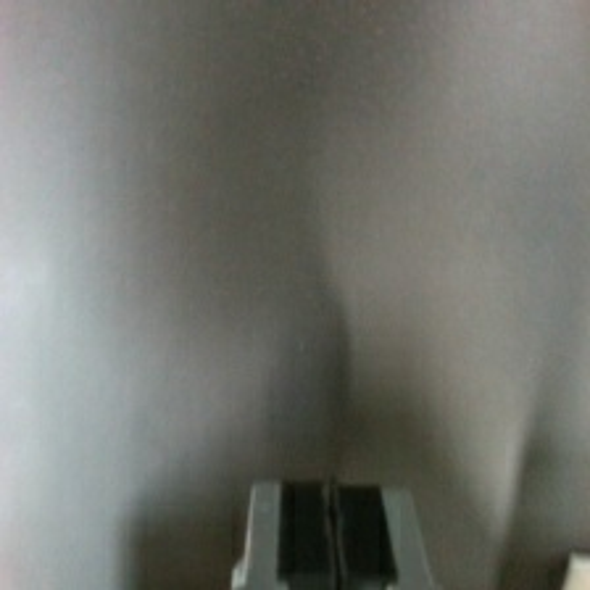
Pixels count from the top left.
Camera distance of the point at [362, 441] in cm? 9.5 cm
what depth is the point at [433, 317] at
Measure in cm. 8.8 cm
What's the distance from my viewpoint to the point at [25, 449] in cm? 9.3 cm
The point at [404, 243] is less than 20 cm from camera, true? yes
At what distance from the camera does the point at [417, 454] appear in cm? 9.6 cm
i need the depth for the point at [80, 396]
Measure in cm. 9.0 cm
Tell me the distance from the viewpoint to the point at [354, 443]. Measure in cm. 9.5 cm
